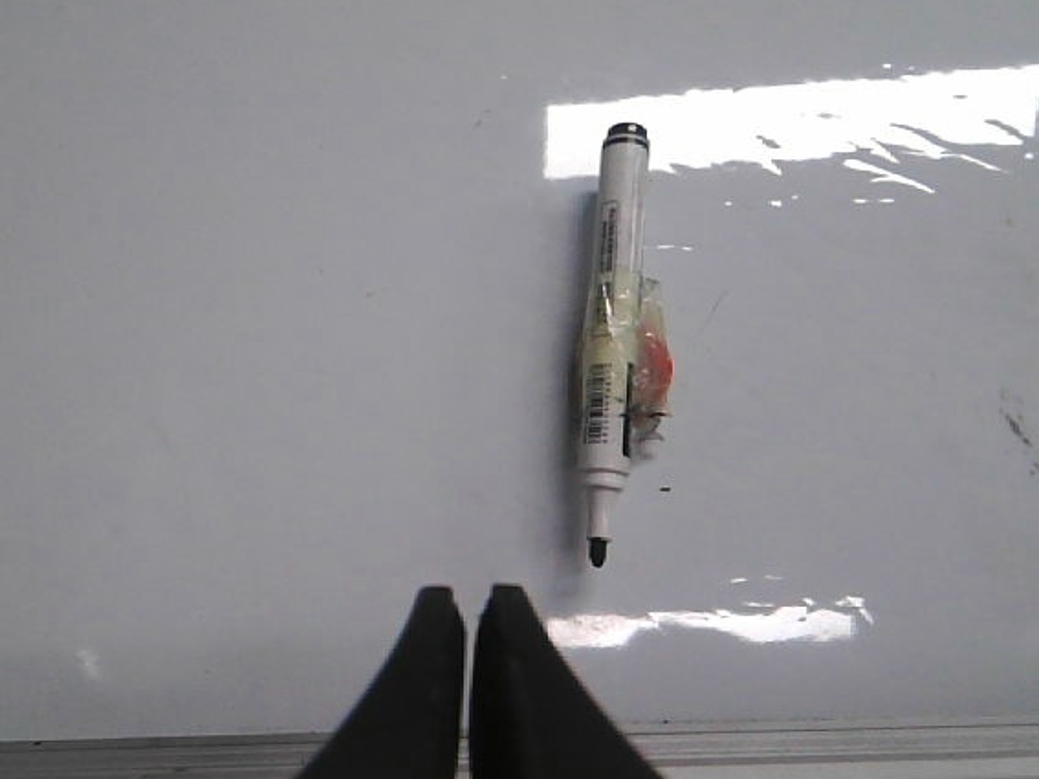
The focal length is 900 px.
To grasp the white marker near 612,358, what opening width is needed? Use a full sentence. The white marker near 612,358 is approximately 1.5 cm in width.
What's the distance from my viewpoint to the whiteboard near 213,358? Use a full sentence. The camera sees the whiteboard near 213,358 at a depth of 28.7 cm.
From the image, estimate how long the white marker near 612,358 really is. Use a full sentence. The longest visible dimension of the white marker near 612,358 is 13.5 cm.
